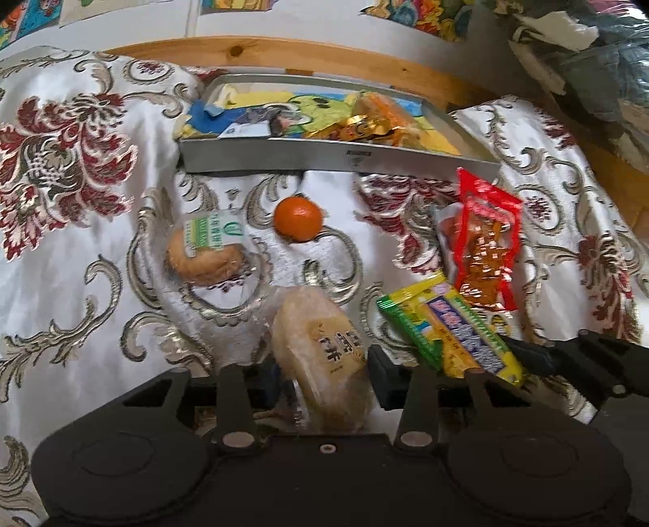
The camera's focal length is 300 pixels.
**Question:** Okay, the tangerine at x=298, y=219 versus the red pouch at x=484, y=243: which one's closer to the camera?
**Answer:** tangerine

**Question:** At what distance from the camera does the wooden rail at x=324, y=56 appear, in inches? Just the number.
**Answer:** 15.5

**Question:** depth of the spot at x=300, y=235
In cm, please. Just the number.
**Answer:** 21.4

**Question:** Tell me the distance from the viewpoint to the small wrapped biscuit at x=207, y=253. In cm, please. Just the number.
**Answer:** 17.5

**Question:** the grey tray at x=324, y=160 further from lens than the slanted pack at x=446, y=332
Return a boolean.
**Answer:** True

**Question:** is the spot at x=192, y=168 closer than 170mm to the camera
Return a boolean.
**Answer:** False

